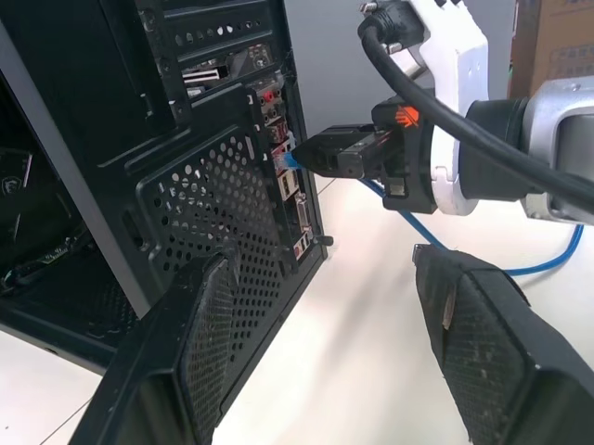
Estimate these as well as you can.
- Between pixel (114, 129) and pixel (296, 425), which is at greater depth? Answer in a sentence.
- Seen from the camera, of pixel (114, 129) and pixel (296, 425) the further one is pixel (296, 425).
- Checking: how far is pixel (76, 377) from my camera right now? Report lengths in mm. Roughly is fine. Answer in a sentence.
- Pixel (76, 377) lies at roughly 311 mm from the camera.
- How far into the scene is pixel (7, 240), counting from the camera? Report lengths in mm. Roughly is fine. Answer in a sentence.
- The range from the camera to pixel (7, 240) is 410 mm.
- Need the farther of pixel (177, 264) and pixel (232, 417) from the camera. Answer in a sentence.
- Comparing pixel (177, 264) with pixel (232, 417), the object at greater depth is pixel (232, 417).
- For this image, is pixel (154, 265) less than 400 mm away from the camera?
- yep
